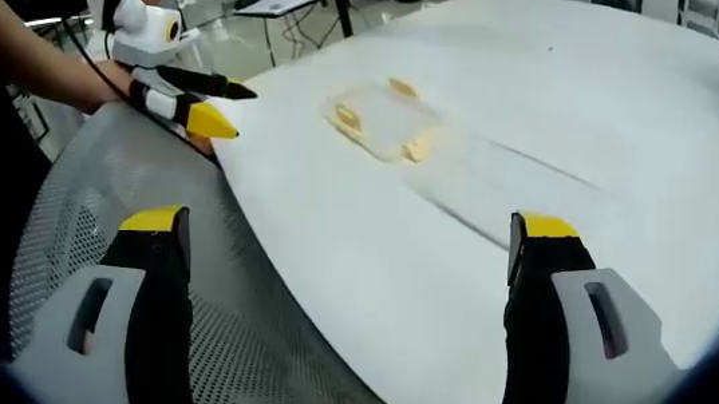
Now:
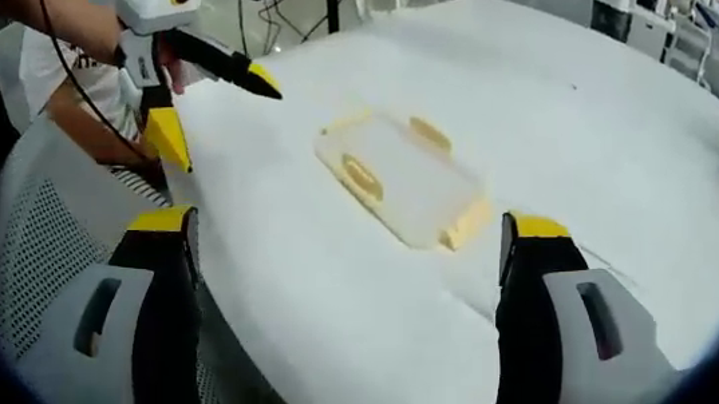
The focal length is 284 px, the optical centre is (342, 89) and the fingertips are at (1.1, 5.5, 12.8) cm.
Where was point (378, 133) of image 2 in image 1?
[366, 95]
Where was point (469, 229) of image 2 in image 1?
[429, 146]
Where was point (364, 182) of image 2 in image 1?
[348, 120]
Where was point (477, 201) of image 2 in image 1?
[436, 126]
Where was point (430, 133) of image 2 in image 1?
[403, 88]
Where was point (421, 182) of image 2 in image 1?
[394, 120]
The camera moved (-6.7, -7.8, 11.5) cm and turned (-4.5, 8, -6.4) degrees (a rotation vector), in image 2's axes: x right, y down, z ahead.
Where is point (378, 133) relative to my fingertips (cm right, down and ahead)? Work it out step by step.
Same point in image 1: (366, 95)
Lens distortion: small
Corrected for the turn = (366, 95) rotated by (4.5, -8, 6.4) degrees = (327, 73)
Parallax in y = 73 - 133 = -60 px
Pixels from centre = 73 - 89 = -16 px
Depth = (focal length · move down - pixels from centre · move ahead) / parallax = (284 · (-7.8) - (-16) · 11.5) / (-60) = (-2215.2 - (-184)) / (-60) = -2031.2 / (-60) = 33.9 cm
Right of the camera = (x - centre x) · depth / focal length = (378 - 342) · 33.9 / 284 = 4.3 cm
Down from the camera = (y - centre y) · depth / focal length = (133 - 89) · 33.9 / 284 = 5.3 cm
Offset = (right, down, depth) - fingertips = (4.3, 5.3, 33.9) - (1.1, 5.5, 12.8) = (3.2, -0.2, 21.1) cm
Between the fingers? no
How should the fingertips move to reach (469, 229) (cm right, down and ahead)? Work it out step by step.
Same point in image 1: (429, 146)
Lens distortion: too large to triangulate
Depth by eye ≈ 21.2 cm
Right of the camera ≈ 11.3 cm
Down from the camera ≈ 12.5 cm
Offset = (right, down, depth) - fingertips = (11.3, 12.5, 21.2) - (1.1, 5.5, 12.8) = (10.2, 7.0, 8.4) cm
Between the fingers? no
